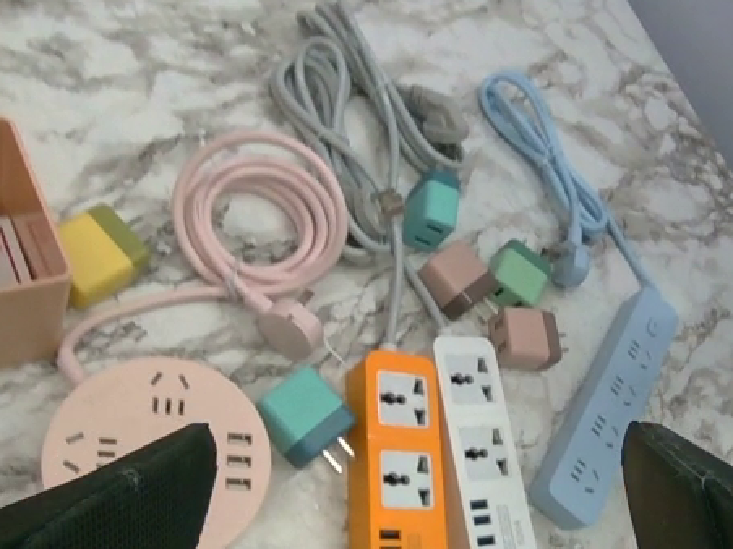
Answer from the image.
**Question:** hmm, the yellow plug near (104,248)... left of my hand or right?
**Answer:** Left, no doubt.

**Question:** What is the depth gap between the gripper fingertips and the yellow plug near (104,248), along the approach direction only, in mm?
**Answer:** Still 202 mm.

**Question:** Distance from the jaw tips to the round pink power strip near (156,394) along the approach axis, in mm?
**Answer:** Close to 132 mm.

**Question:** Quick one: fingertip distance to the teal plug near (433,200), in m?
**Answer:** Looks like 0.367 m.

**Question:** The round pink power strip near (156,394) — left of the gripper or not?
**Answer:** Yes.

